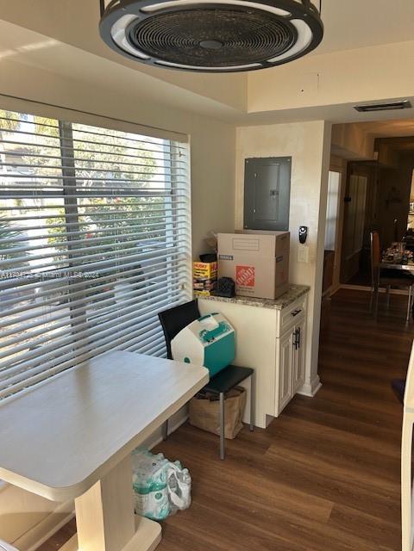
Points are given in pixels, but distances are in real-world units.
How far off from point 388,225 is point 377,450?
616 cm

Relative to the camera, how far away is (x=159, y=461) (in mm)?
2264

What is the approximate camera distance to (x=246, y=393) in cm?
291

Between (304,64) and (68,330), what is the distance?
2034mm

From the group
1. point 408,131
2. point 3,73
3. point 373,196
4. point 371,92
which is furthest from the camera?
point 373,196

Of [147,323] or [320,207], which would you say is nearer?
[147,323]

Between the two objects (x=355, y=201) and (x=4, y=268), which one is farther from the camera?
(x=355, y=201)

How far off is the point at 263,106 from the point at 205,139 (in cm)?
49

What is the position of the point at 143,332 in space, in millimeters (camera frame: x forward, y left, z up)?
(2639, 397, -359)

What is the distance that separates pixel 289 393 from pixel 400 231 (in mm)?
5983

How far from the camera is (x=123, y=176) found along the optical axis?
2375 millimetres

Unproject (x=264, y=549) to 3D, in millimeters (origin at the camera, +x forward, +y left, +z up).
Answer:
(1959, -267, -1277)

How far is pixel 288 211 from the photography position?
10.8ft

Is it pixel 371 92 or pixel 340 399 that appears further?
pixel 340 399

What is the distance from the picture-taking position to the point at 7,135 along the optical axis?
1.74 metres

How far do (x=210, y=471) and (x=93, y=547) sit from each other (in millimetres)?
846

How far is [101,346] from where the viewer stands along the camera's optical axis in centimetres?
231

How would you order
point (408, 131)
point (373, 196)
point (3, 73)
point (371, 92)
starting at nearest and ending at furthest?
point (3, 73) → point (371, 92) → point (408, 131) → point (373, 196)

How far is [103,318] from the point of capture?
2.28 m

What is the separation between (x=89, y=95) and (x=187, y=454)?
7.03 feet

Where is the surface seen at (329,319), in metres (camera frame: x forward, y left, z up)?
(5.01, -1.45, -0.53)

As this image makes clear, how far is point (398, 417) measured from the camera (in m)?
3.10

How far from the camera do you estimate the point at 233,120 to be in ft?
9.98
